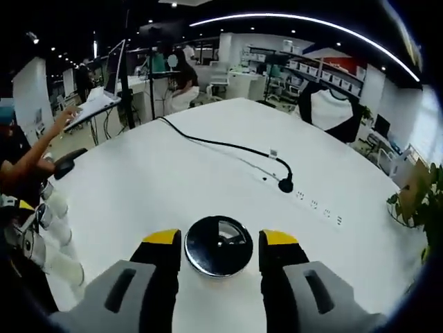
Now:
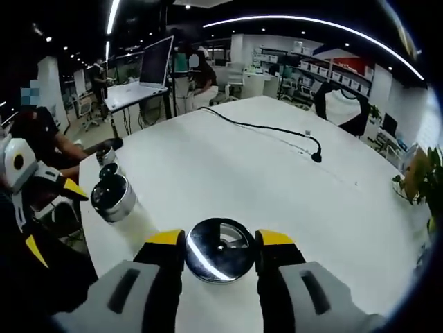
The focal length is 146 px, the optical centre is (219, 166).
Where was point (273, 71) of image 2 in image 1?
[260, 70]
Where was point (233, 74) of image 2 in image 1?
[218, 74]
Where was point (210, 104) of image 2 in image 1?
[190, 106]
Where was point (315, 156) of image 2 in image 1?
[283, 183]
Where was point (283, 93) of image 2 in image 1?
[270, 92]
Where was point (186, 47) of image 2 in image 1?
[167, 47]
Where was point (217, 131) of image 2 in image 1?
[161, 150]
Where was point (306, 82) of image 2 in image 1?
[294, 82]
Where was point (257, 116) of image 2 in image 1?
[220, 125]
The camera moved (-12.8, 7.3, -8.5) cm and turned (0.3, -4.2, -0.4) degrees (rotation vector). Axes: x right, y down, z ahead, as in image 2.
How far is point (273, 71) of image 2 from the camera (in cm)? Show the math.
Match in image 1: (260, 70)
Lens distortion: too large to triangulate
Depth ≈ 414.2 cm
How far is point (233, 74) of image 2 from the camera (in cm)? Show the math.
Match in image 1: (218, 74)
Lens distortion: too large to triangulate
Depth ≈ 258.0 cm
